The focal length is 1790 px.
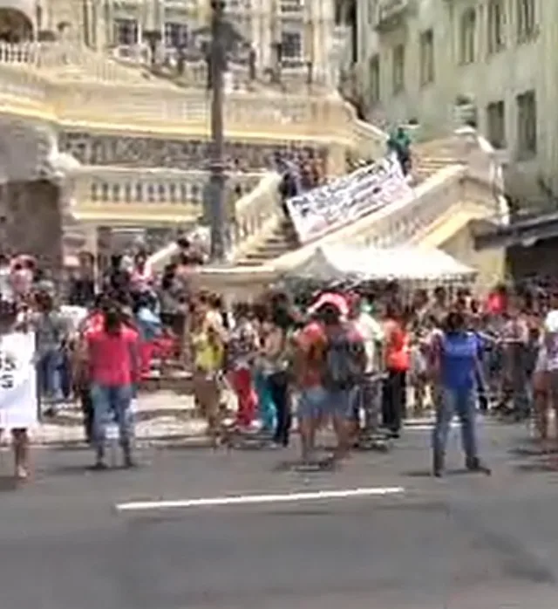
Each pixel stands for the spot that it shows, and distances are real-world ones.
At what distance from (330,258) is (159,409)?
19.3 feet

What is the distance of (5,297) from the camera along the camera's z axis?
22625 millimetres

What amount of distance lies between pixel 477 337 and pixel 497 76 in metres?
28.1

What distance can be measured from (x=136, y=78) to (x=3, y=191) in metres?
5.25

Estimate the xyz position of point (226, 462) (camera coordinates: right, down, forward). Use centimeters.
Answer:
(-52, 157, 1778)

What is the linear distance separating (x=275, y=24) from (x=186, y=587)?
45909 mm

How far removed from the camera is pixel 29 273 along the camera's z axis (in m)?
26.8

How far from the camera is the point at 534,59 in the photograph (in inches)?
1757

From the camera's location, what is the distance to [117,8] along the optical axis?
170ft

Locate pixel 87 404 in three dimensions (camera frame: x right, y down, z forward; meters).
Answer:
(-1.97, 1.03, 18.41)

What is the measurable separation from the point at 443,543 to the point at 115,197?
81.5ft

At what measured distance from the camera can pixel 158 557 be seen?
11.6 m

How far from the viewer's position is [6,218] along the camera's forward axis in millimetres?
35875

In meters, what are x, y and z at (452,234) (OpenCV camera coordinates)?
(3.23, -1.30, 33.22)

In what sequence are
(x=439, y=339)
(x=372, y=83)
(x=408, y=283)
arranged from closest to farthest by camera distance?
(x=439, y=339)
(x=408, y=283)
(x=372, y=83)

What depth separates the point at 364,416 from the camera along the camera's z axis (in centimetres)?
1900

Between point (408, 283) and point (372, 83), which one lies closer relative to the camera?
point (408, 283)

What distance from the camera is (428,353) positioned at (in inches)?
760

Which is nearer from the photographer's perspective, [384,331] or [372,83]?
[384,331]

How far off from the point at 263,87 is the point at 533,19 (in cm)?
814

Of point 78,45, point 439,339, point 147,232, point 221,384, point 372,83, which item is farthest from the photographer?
point 372,83

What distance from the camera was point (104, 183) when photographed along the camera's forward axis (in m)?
36.2

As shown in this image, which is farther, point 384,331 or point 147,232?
point 147,232
